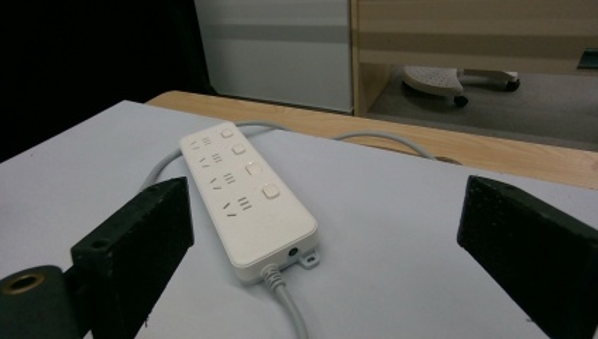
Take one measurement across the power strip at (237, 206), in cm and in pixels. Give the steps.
Actual size ≈ 6.8 cm
Edges: (212, 218), (285, 185)
Size in pixels = √((285 - 212)² + (218 - 185)²) = 80 px
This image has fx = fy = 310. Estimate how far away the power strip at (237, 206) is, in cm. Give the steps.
Distance from the camera = focal length × actual size / size in pixels = 310 × 6.8 / 80 = 26.4 cm
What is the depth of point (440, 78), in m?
1.655
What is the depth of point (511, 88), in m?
1.660
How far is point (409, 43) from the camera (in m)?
1.269
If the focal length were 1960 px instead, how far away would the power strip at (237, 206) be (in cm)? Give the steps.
Distance from the camera = focal length × actual size / size in pixels = 1960 × 6.8 / 80 = 166.6 cm
